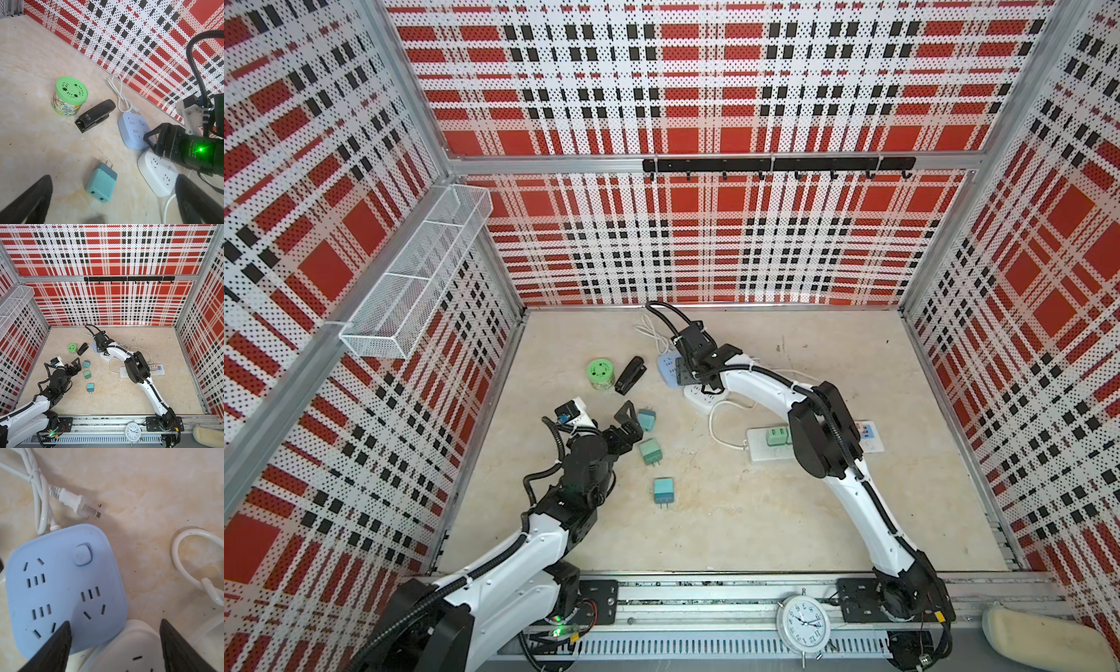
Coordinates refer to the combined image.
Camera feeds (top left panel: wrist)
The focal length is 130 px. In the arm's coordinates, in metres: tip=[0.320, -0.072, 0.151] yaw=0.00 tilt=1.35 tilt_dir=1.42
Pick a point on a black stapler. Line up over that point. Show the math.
Black stapler: pixel (95, 114)
Where the gripper would land: (57, 220)
Offset right in the picture ≈ 0.018 m
Offset up in the picture ≈ 0.166 m
Picture right, in the arm's axes = (cos(yaw), sin(yaw)) = (cos(0.00), sin(0.00)) = (1.000, 0.000)
Picture up, in the arm's axes = (-sin(yaw), cos(yaw)) = (0.000, 1.000)
Move = offset right × picture right + offset up × picture up = 0.018 × (1.000, 0.000) + 0.166 × (0.000, 1.000) = (0.018, 0.166) m
Target = tip + move = (0.320, -0.072) + (0.018, 0.166) = (0.338, 0.094) m
Length of the move = √(0.018² + 0.166²) = 0.167 m
Lined up before moving (within 0.02 m)? 0.167 ≥ 0.02, so no
